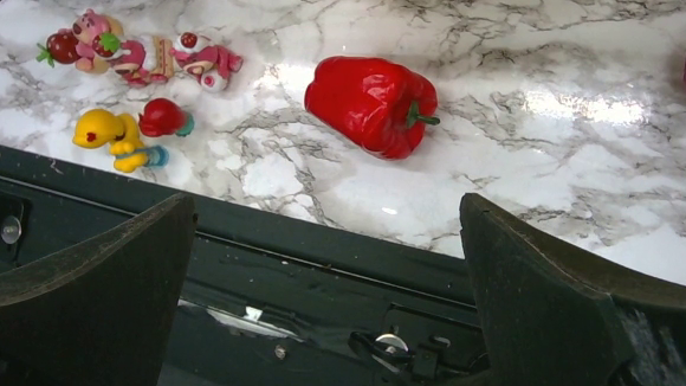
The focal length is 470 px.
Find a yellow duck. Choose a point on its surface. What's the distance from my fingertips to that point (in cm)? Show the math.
Where the fingertips would meet: at (324, 203), depth ≈ 14.9 cm
Yellow duck: at (99, 128), depth ≈ 41.8 cm
Ahead = object depth − fingertip depth = 41.8 − 14.9 = 26.9 cm
Right of the fingertips ≈ -21.5 cm
Down from the fingertips ≈ -3.2 cm
Distance = √(ahead² + right² + down²) = √(26.9² + (-21.5)² + (-3.2)²) = 34.6 cm
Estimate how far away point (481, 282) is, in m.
0.124
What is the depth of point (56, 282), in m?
0.080
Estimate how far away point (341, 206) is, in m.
0.389
